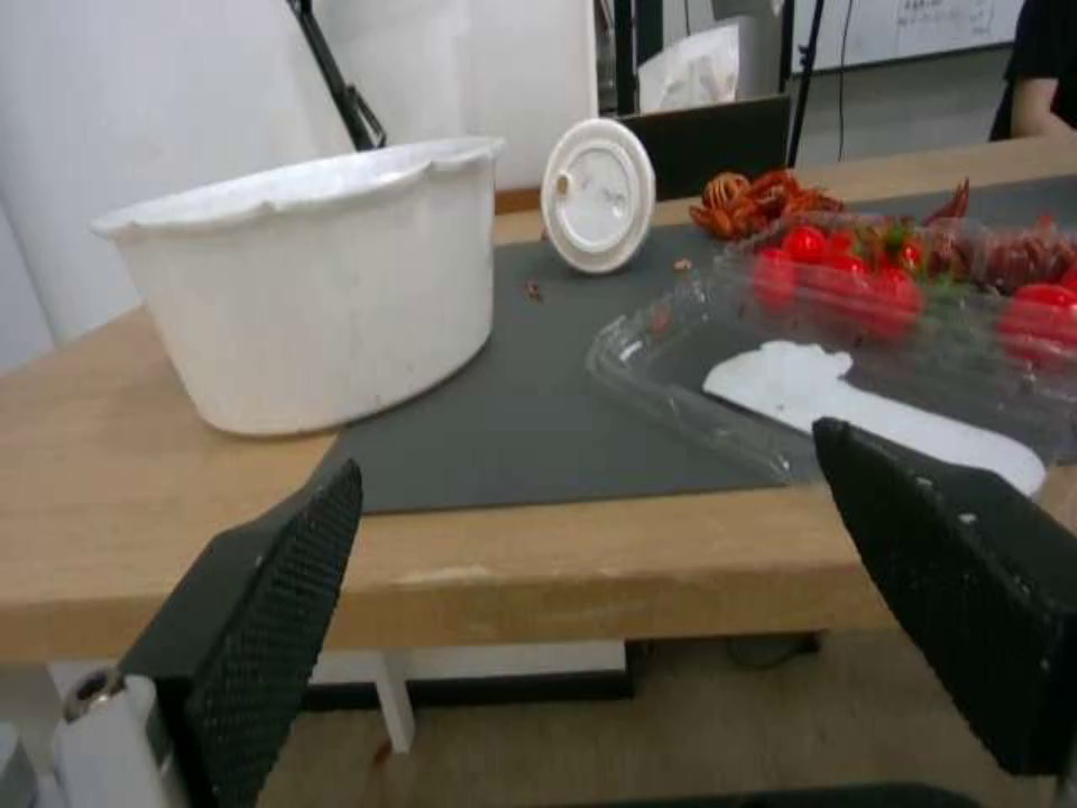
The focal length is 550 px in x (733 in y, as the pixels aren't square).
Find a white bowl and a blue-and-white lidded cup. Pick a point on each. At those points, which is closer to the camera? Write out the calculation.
White bowl: at (313, 281), depth ≈ 24.5 cm
Blue-and-white lidded cup: at (598, 196), depth ≈ 41.6 cm
Compare the depths: 24.5 < 41.6
Closer: white bowl
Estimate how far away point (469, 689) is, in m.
1.139
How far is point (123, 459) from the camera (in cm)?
30.3
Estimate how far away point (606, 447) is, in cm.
23.6
